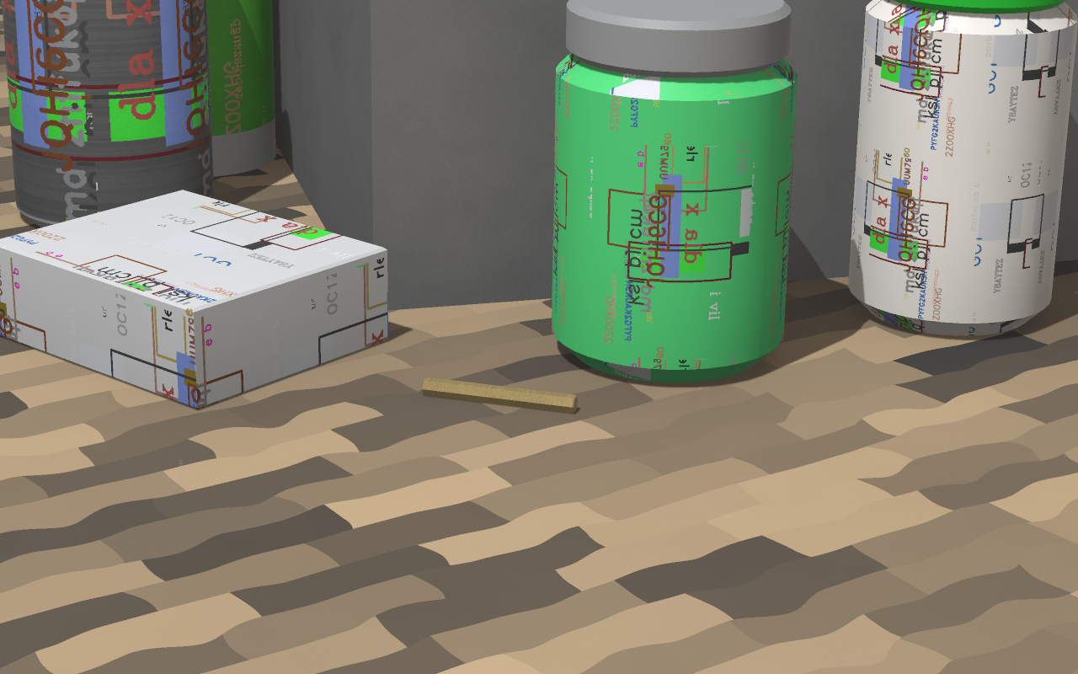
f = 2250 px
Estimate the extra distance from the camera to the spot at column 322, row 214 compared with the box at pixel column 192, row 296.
Close to 15.9cm.
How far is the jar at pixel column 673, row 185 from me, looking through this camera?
Maybe 59.2cm.
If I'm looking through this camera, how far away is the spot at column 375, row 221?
It's about 66.0cm away.
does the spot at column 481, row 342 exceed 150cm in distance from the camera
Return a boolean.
False
